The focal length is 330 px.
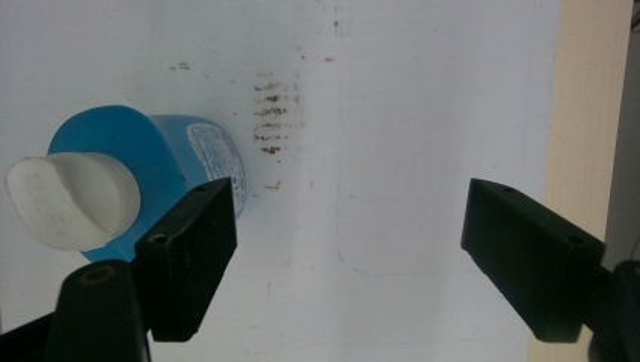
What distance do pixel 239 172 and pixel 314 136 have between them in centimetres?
7.4

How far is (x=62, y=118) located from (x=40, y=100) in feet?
0.07

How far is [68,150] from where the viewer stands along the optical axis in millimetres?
130

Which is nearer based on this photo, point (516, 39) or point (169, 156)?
point (169, 156)

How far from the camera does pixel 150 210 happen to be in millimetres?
131

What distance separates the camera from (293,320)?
31.3 cm

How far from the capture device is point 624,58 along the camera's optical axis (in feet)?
1.06

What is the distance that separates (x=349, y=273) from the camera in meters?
0.31

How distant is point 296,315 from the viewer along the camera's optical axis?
12.31 inches

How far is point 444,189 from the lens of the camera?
311mm

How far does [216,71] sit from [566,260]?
0.28 m

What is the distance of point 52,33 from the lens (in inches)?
10.66

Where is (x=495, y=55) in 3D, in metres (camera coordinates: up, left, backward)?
(0.116, -0.163, -0.301)

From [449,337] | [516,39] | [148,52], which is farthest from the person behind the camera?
[449,337]

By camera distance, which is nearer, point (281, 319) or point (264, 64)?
point (264, 64)

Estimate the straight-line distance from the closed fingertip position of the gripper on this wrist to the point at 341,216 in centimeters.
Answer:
19.6

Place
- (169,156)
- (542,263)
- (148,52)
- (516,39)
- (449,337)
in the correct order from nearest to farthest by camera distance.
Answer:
(542,263)
(169,156)
(148,52)
(516,39)
(449,337)

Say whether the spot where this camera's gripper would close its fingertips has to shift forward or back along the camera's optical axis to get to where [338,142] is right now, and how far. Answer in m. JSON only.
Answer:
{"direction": "forward", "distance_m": 0.186}

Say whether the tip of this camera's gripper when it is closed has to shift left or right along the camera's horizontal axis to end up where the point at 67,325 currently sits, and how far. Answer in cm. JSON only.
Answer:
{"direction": "left", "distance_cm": 4.8}

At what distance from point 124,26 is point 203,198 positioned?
0.27m

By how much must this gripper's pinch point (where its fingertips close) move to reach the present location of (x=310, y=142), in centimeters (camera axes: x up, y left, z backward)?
(4.1, 1.7, -18.4)

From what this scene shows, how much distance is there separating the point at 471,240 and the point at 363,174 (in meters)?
0.20

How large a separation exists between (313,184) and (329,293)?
0.11 meters

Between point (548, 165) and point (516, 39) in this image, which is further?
point (548, 165)

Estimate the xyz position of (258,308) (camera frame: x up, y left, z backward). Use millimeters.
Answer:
(-121, 57, -309)

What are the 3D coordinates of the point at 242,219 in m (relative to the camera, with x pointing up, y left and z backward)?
(-0.035, 0.070, -0.299)

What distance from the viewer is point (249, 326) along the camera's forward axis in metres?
0.31
